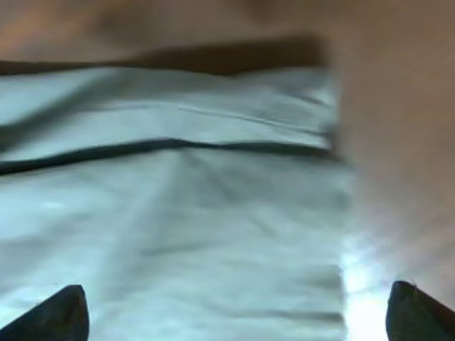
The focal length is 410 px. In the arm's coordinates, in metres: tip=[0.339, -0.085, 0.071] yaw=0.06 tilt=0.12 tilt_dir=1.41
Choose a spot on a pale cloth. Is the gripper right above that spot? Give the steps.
Pale cloth: at (112, 220)
Where the gripper would land: (230, 189)
Gap right in the image: about -0.052 m
Gap up in the image: about -0.015 m
Image right, in the arm's axes = (cos(yaw), sin(yaw)) = (cos(0.06), sin(0.06)) = (0.998, 0.060)
Image up, in the arm's axes = (-sin(yaw), cos(yaw)) = (-0.060, 0.998)
Move = gap right * image right + gap up * image up = -0.052 * (0.998, 0.060) + (-0.015) * (-0.060, 0.998) = (-0.051, -0.018) m
Goal = tip + move = (0.339, -0.085) + (-0.051, -0.018) = (0.288, -0.103) m
Length of the move = sqrt((-0.051)^2 + (-0.018)^2) = 0.054 m
Lined up (within 0.02 m)? 0.054 >= 0.02, so no
